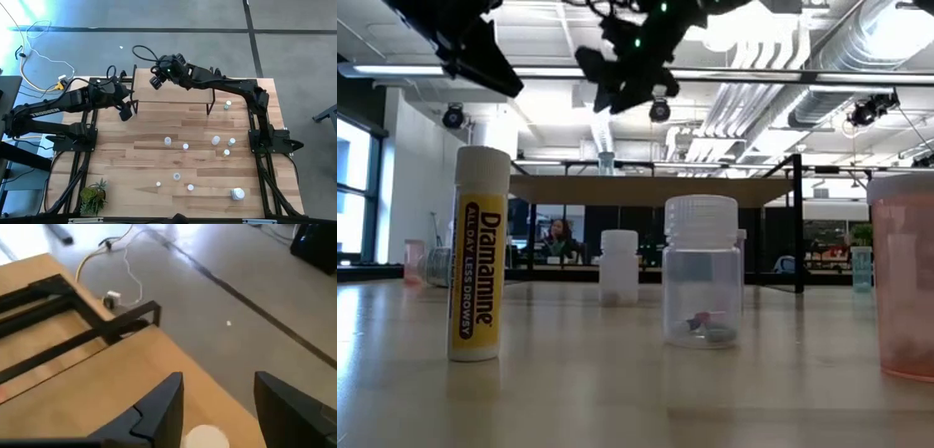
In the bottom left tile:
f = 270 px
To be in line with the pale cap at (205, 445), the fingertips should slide 0.7 cm to the left.
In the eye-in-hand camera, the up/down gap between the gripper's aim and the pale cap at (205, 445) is 5.9 cm down.
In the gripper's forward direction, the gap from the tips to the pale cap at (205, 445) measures 2.8 cm.
